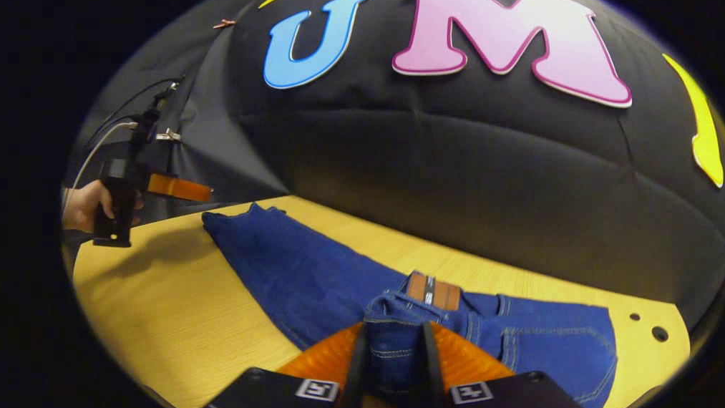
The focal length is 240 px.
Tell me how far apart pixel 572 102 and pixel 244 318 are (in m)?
0.514

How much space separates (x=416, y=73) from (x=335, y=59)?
18.0cm

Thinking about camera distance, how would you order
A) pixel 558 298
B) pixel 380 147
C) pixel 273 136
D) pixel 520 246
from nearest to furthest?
1. pixel 558 298
2. pixel 520 246
3. pixel 380 147
4. pixel 273 136

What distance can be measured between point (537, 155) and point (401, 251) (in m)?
0.289

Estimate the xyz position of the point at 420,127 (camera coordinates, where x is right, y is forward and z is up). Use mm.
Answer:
(90, 347, 143)

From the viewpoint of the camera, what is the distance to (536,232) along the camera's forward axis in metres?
0.282

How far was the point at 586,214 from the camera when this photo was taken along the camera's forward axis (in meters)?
0.213

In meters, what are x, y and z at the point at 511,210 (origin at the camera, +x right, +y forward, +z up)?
(0.229, 0.301, -0.008)

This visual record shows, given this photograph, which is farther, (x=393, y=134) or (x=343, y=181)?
(x=343, y=181)

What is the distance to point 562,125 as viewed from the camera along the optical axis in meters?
0.202

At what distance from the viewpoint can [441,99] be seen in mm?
305

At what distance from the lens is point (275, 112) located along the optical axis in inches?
21.90

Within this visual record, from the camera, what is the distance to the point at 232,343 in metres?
0.166

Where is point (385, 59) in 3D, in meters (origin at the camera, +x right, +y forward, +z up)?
(0.026, 0.327, 0.289)

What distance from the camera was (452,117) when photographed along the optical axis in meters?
0.306

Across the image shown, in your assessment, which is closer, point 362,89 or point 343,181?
point 362,89

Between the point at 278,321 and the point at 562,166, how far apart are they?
0.421m

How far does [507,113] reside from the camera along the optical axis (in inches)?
9.85

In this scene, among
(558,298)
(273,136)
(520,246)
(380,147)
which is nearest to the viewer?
(558,298)

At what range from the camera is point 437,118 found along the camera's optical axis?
0.323 meters

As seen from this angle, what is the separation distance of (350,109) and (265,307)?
0.401 m

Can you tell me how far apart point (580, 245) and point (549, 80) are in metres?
0.291

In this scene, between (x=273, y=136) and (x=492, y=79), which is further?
(x=273, y=136)
